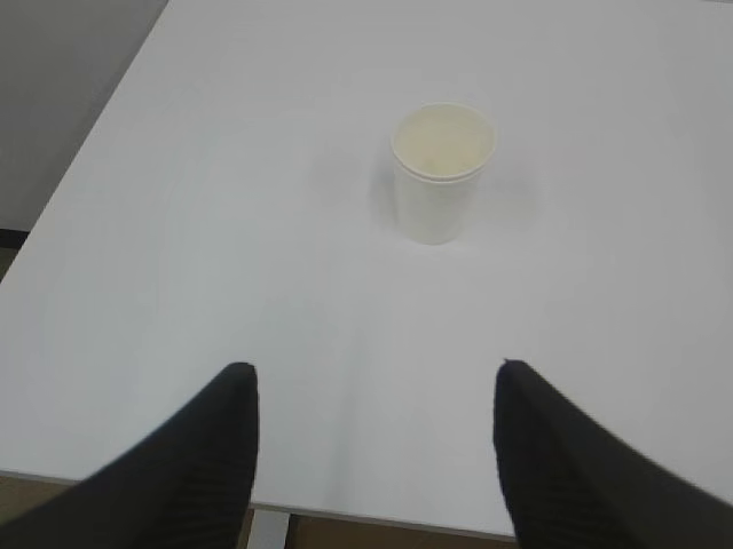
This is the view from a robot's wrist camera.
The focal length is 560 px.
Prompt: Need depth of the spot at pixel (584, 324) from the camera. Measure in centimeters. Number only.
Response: 39.2

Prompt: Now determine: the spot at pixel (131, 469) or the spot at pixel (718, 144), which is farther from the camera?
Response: spot at pixel (718, 144)

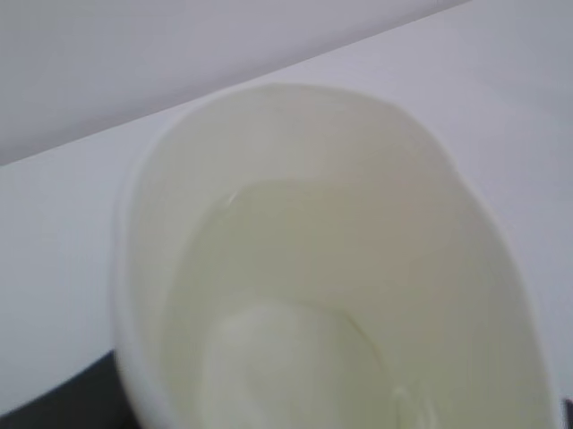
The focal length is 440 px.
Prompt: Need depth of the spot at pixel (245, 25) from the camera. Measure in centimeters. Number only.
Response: 36.6

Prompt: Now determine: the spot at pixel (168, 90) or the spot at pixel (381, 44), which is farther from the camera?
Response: spot at pixel (381, 44)

